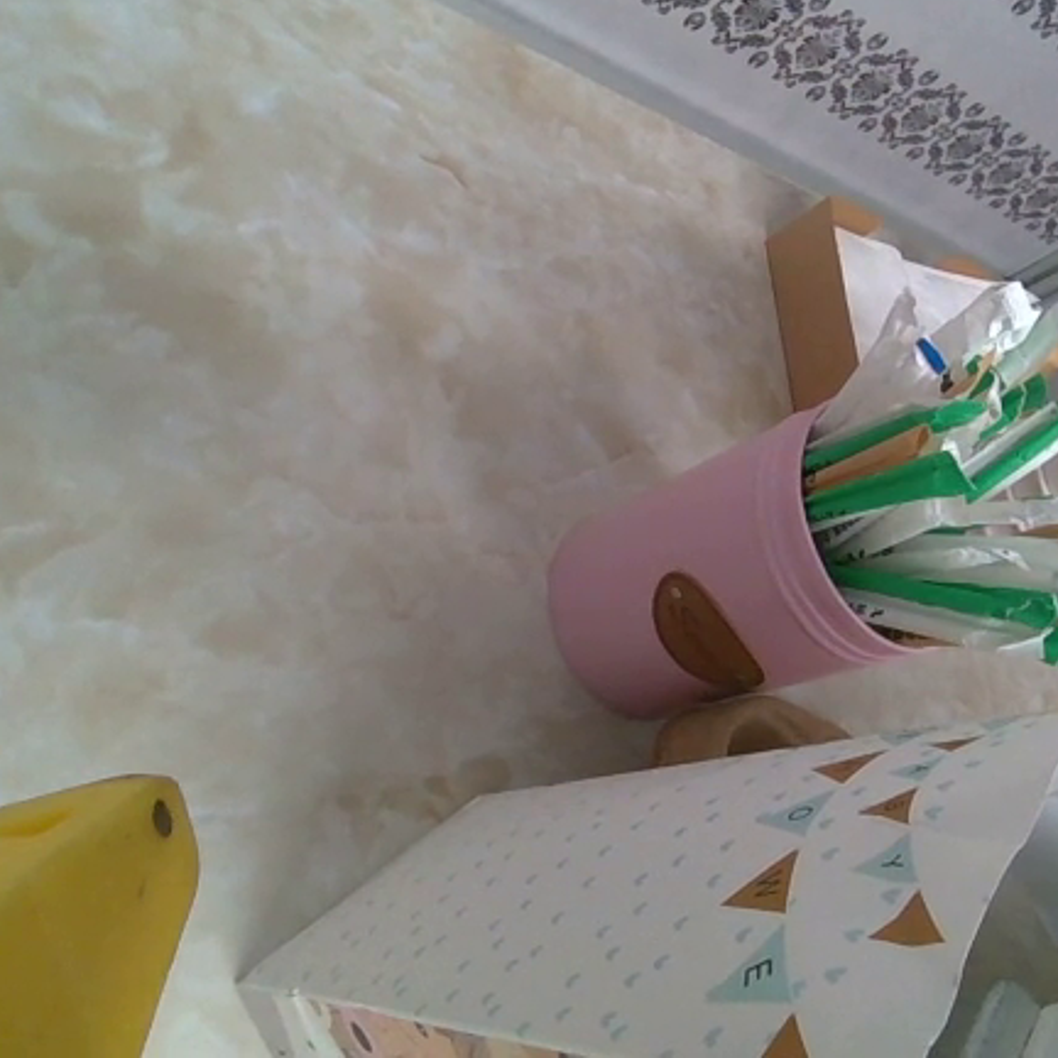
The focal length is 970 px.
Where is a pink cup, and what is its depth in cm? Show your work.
Pixel: (694, 593)
Endpoints: (669, 483), (747, 689)
Span in pixels = √((747 - 669)² + (689 - 483)²) = 220 px
Physical span ≈ 9.0 cm
Distance = focal length · physical span / span in pixels = 970 · 9.0 / 220 = 39.7 cm
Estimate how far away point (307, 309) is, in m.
0.419
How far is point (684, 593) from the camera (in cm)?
37.9
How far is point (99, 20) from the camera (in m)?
0.403
